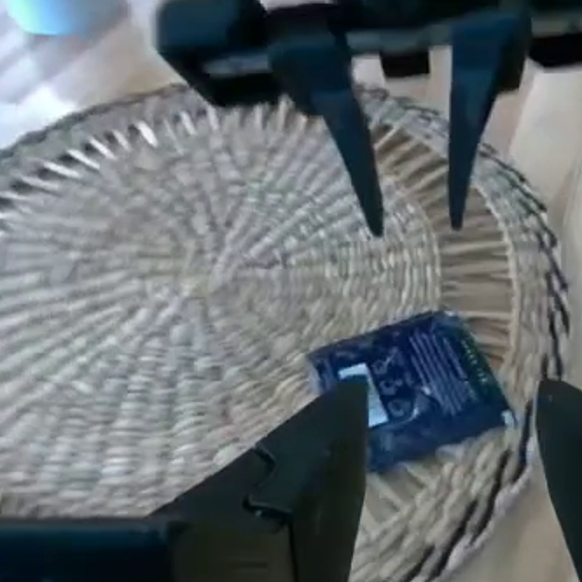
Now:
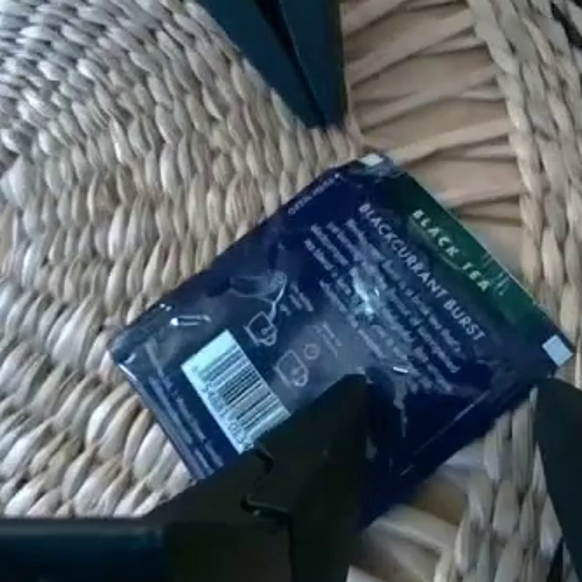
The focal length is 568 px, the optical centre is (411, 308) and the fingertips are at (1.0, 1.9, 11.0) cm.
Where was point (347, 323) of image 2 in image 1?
[418, 376]
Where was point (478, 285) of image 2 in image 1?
[480, 380]
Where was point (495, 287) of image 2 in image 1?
[487, 382]
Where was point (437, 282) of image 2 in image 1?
[463, 372]
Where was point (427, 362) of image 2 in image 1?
[449, 403]
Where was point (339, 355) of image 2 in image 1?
[411, 387]
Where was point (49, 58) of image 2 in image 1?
[306, 225]
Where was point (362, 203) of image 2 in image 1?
[439, 330]
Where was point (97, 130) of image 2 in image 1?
[319, 261]
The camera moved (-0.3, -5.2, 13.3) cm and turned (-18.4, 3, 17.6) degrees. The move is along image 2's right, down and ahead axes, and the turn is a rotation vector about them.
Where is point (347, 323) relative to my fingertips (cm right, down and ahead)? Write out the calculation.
Same point in image 1: (418, 376)
Lens distortion: small
With the camera's turn undone = (418, 376) rotated by (18.4, -3, -17.6) degrees = (381, 194)
Disparity in y = 194 − 323 = -129 px
Pixels from centre = 194 − 308 = -114 px
Depth = (focal length × move down − pixels from centre × move ahead) ÷ disparity = (568 × (-5.2) − (-114) × 13.3) ÷ (-129) = (-2953.6 − (-1516.2)) ÷ (-129) = -1437.4 ÷ (-129) = 11.1 cm
Right of the camera = (x − centre x) × depth ÷ focal length = (347 − 411) × 11.1 ÷ 568 = -1.3 cm
Down from the camera = (y − centre y) × depth ÷ focal length = (323 − 308) × 11.1 ÷ 568 = 0.3 cm
From the fingertips = (right, down, depth) − fingertips = (-1.3, 0.3, 11.1) − (1.0, 1.9, 11.0) = (-2.3, -1.6, 0.1) cm
Between the fingers? maybe
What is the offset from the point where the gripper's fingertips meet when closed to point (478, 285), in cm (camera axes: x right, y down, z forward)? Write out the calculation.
Same point in image 1: (480, 380)
Lens distortion: small
With the camera's turn undone = (480, 380) rotated by (18.4, -3, -17.6) degrees = (442, 179)
Disparity in y = 179 − 285 = -106 px
Pixels from centre = 179 − 308 = -129 px
Depth = (focal length × move down − pixels from centre × move ahead) ÷ disparity = (568 × (-5.2) − (-129) × 13.3) ÷ (-106) = (-2953.6 − (-1715.7)) ÷ (-106) = -1237.9 ÷ (-106) = 11.7 cm
Right of the camera = (x − centre x) × depth ÷ focal length = (478 − 411) × 11.7 ÷ 568 = 1.4 cm
Down from the camera = (y − centre y) × depth ÷ focal length = (285 − 308) × 11.7 ÷ 568 = -0.5 cm
From the fingertips = (right, down, depth) − fingertips = (1.4, -0.5, 11.7) − (1.0, 1.9, 11.0) = (0.4, -2.4, 0.7) cm
Between the fingers? no
